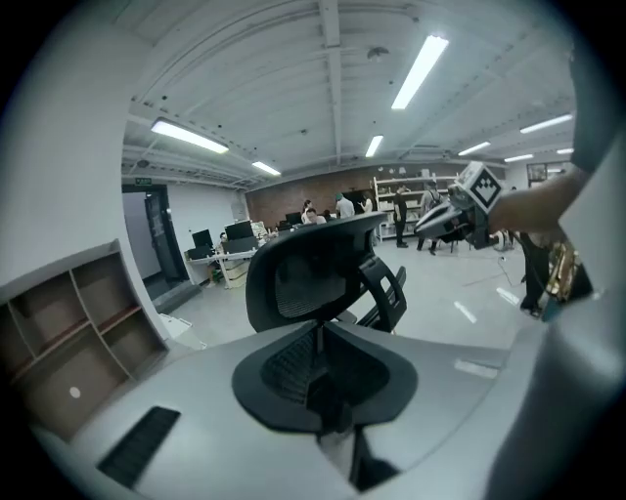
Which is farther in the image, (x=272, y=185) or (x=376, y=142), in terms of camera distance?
(x=272, y=185)

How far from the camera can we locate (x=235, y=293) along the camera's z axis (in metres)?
2.764

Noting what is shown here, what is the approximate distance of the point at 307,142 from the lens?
3.091 metres

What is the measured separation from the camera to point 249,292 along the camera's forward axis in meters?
0.201

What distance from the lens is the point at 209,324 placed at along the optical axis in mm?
1799

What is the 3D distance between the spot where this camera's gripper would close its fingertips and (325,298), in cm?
14.0

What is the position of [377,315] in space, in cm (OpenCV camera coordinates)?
(10.5, 11.3, 22.6)

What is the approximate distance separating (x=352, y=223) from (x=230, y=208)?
5.777 m

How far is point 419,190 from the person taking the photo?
4076 mm

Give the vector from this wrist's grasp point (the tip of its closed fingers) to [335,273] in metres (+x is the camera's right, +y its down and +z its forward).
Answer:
(0.026, -0.012, 0.134)

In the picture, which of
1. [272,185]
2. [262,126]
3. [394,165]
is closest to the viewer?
[262,126]

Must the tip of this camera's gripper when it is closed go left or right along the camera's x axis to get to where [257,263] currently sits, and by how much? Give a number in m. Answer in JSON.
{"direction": "left", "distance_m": 0.083}

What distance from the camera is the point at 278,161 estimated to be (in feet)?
13.088

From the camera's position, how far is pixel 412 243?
367.3 centimetres

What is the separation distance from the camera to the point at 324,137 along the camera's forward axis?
9.646 feet

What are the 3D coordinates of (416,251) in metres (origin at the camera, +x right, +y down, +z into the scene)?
(2.400, 0.054, 3.102)

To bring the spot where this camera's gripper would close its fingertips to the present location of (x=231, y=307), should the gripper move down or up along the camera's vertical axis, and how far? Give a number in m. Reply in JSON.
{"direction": "down", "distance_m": 0.944}

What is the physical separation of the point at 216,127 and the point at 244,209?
3976mm

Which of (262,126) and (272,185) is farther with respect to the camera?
(272,185)

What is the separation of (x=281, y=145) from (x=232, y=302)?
360.4cm

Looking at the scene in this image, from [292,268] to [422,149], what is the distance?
220.64 inches

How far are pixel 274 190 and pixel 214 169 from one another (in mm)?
2349

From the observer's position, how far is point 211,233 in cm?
404.6

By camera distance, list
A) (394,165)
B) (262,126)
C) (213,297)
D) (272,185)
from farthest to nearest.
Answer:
1. (272,185)
2. (394,165)
3. (213,297)
4. (262,126)

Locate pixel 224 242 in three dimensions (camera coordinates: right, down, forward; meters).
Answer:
(-1.832, -0.133, 2.727)

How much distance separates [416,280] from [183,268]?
5.158 meters

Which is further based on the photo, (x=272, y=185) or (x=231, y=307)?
(x=272, y=185)
